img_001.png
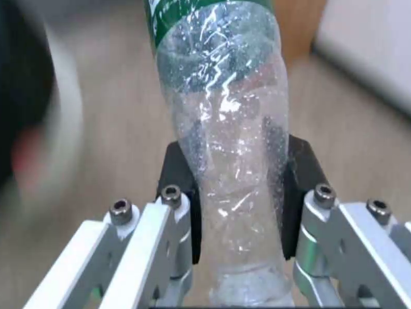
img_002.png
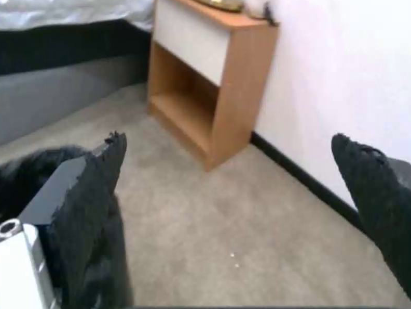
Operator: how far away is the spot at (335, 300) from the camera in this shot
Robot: 74.4 centimetres.
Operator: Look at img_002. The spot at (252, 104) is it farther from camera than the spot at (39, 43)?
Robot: Yep.
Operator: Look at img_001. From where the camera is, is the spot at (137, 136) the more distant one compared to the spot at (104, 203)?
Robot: Yep.
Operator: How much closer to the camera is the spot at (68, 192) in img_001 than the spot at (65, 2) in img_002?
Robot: 25.8 centimetres.
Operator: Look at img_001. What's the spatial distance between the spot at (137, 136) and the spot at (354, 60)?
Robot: 68.4 centimetres.
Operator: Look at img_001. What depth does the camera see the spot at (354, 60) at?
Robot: 78.0 centimetres.
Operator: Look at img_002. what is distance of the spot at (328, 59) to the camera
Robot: 91.5 centimetres.
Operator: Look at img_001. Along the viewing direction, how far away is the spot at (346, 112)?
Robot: 78.7 centimetres.
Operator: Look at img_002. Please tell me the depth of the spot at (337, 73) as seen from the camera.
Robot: 90.4 centimetres.
